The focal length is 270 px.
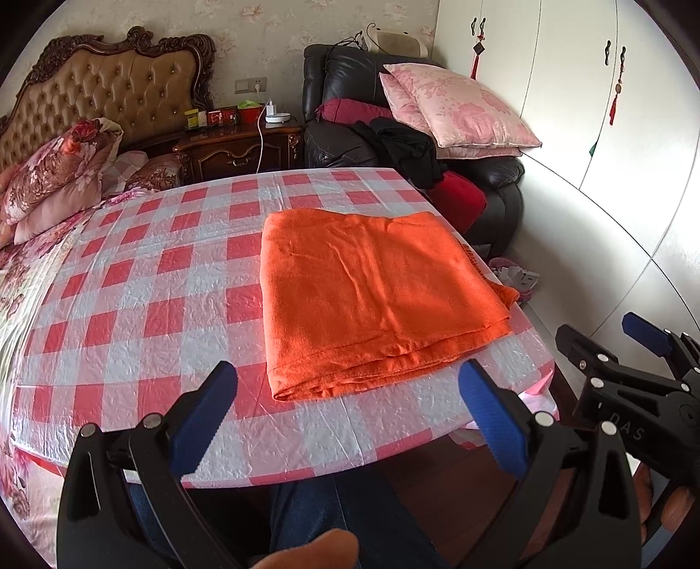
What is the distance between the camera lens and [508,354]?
28.1cm

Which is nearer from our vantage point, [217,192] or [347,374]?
[347,374]

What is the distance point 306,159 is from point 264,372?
3.200 feet

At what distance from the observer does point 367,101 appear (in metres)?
1.008

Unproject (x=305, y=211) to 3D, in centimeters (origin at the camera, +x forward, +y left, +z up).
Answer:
(36.0, 5.9, 10.6)

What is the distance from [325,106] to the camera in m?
0.942

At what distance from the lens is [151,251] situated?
347mm

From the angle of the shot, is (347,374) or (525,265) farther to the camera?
(525,265)

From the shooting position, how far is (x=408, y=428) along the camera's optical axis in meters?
0.220

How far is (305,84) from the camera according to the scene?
1018 mm

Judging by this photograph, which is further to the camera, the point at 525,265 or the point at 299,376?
the point at 525,265

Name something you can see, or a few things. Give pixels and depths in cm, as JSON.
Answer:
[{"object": "red-and-white checked table", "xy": [131, 316], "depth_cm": 26.2}, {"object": "orange pants", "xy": [376, 301], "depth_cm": 29.3}]

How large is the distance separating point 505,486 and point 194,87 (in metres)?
2.171

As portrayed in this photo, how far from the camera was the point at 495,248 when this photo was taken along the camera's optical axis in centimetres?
105.6

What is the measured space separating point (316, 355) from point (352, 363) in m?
0.033

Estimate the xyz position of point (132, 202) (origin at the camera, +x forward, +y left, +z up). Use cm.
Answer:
(46.1, 50.9, 20.2)

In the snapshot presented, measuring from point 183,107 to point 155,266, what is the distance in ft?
4.039

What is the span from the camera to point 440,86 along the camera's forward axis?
76.1 cm
